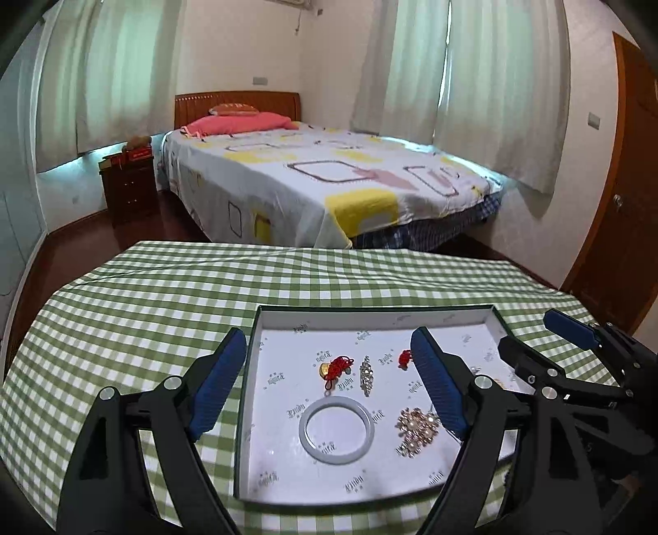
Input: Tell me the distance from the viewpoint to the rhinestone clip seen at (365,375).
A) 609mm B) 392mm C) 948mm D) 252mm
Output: D)
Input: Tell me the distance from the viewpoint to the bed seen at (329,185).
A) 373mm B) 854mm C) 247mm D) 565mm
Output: D)
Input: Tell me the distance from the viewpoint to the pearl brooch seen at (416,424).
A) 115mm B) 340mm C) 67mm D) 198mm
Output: D)
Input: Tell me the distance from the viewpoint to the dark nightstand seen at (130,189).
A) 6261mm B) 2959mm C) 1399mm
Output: C)
